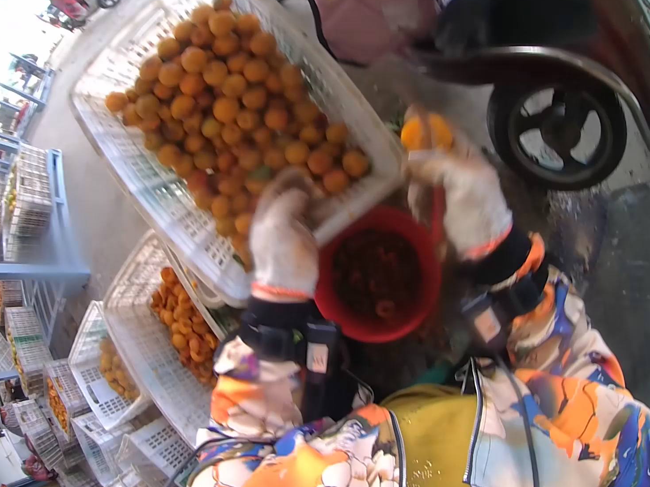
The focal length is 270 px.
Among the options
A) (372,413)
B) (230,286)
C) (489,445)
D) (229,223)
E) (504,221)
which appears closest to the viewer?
(489,445)

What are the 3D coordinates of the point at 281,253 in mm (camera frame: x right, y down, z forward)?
(-42, 10, 264)

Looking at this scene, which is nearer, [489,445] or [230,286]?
[489,445]

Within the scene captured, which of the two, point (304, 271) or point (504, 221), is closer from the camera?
point (504, 221)

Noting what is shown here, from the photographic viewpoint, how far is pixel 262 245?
0.270m

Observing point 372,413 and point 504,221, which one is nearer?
point 504,221

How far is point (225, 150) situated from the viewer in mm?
541

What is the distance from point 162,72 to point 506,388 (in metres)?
0.701

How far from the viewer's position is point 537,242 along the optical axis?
0.662ft

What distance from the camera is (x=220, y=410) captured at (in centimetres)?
25.0

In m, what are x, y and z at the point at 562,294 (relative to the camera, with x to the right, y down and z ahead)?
(0.236, 0.050, 0.188)

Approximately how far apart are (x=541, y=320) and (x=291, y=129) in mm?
515

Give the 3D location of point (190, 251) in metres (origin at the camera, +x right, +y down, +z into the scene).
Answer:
(-0.214, 0.012, 0.392)

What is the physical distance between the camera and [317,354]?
0.264 meters

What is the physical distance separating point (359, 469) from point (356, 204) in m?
0.339

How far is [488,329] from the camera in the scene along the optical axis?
0.217m

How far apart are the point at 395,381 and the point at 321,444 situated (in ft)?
1.922

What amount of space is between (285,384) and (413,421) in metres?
0.143

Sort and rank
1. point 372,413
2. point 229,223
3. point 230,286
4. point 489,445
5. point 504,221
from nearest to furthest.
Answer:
point 489,445 < point 504,221 < point 372,413 < point 230,286 < point 229,223

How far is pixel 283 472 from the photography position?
6.96 inches

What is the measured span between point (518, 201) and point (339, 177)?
61.0cm

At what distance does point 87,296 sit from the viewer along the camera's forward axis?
3.359ft

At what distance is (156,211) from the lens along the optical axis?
0.369 m
